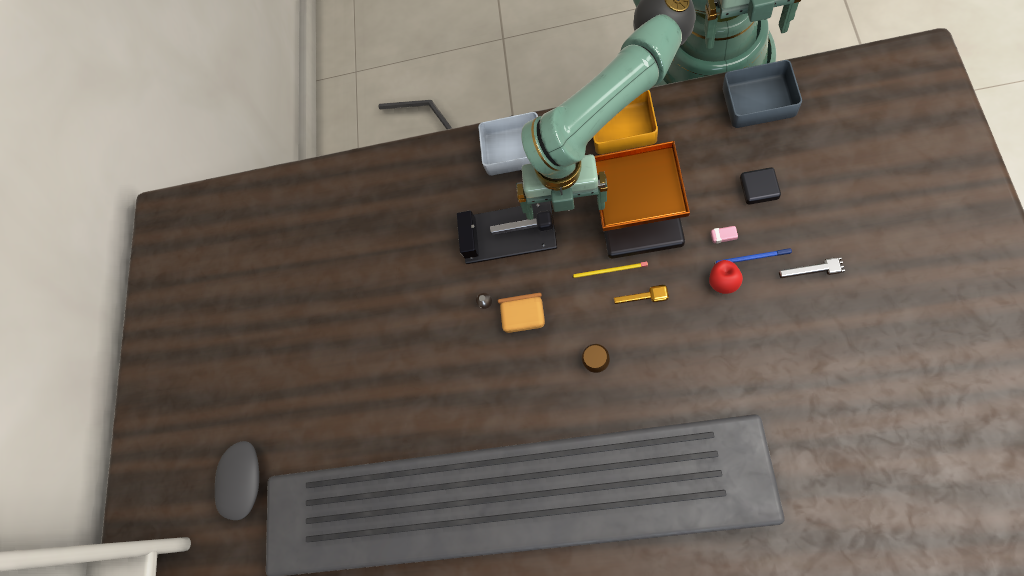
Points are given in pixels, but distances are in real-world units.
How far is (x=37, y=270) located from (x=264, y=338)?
0.43 m

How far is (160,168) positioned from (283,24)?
1.09 metres

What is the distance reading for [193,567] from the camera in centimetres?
115.9

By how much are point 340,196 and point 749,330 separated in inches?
33.39

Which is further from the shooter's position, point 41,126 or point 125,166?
point 125,166

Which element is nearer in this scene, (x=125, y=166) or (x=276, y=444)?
(x=276, y=444)

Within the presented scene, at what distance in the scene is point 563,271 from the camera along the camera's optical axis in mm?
1198

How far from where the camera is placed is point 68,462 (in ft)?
3.95

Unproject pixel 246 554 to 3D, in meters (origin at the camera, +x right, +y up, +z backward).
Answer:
(-0.475, -0.477, -1.148)

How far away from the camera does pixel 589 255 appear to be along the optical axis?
3.931 ft

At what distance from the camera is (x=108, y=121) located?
144.9 centimetres

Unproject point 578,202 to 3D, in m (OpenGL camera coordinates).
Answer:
(0.128, 0.165, -1.236)

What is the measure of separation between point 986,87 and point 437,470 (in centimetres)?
210.2

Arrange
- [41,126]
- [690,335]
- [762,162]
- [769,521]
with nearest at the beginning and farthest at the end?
[769,521] < [690,335] < [762,162] < [41,126]

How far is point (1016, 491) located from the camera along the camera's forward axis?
3.124 feet

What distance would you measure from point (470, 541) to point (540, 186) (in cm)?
59.0

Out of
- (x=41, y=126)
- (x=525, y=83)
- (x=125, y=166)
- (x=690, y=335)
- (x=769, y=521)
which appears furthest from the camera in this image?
(x=525, y=83)

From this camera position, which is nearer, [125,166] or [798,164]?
[798,164]

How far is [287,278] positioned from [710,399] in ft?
2.79

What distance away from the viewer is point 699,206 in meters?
1.19

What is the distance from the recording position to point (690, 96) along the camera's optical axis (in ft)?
4.13

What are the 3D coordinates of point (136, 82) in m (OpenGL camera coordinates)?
(-0.915, 0.501, -1.563)

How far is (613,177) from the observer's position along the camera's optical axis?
43.59 inches
